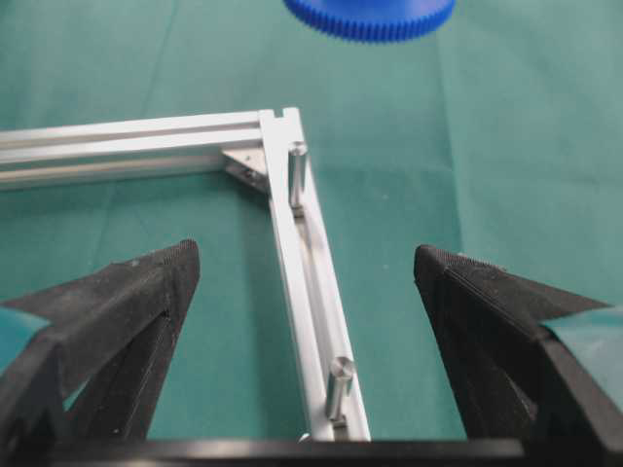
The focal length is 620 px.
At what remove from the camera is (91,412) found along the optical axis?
5.02 inches

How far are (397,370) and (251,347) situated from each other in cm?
7.5

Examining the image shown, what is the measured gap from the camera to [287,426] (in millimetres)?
295

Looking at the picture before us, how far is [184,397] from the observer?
0.302 m

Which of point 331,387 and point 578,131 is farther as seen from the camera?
point 578,131

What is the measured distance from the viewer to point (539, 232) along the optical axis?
370 millimetres

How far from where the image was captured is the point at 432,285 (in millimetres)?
150

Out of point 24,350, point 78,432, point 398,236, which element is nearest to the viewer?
point 24,350

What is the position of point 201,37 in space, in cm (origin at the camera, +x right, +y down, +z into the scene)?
(-7.4, -14.4, 46.3)

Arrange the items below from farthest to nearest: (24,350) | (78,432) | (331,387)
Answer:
(331,387) → (78,432) → (24,350)

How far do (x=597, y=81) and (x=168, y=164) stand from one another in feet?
1.034

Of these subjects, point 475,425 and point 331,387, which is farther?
point 331,387

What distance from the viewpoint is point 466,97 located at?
43.6 cm

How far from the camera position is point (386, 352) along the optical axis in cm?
32.0

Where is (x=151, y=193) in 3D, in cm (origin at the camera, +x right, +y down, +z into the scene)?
(-9.0, -2.2, 37.5)

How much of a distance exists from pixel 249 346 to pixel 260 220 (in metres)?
0.081

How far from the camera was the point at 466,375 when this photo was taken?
0.133 meters

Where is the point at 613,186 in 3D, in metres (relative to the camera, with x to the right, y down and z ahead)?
(0.200, -0.028, 0.393)

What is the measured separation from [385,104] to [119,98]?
183mm

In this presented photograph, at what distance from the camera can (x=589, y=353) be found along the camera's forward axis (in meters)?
0.091

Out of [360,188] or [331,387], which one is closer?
[331,387]

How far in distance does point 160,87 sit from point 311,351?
0.234 metres
